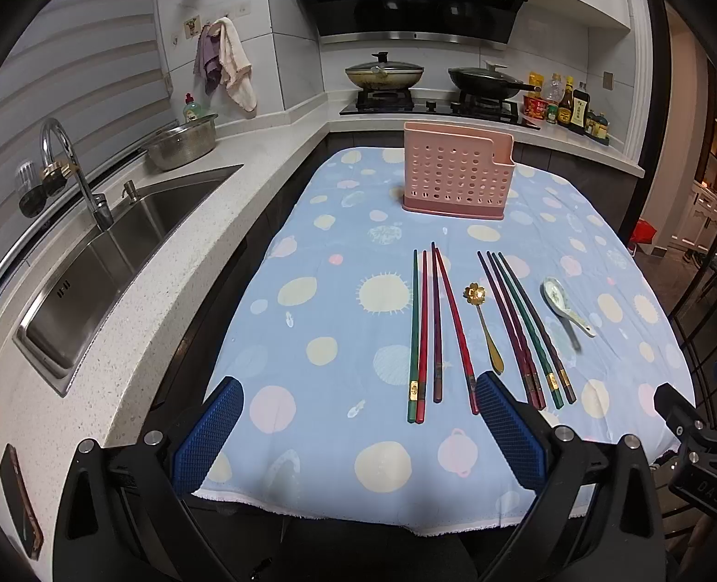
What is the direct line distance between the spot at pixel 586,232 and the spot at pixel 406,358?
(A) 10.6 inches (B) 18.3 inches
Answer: B
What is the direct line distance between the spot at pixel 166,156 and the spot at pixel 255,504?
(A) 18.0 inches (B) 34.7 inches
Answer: B
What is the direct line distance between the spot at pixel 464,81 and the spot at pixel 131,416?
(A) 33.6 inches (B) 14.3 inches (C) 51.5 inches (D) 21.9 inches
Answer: C
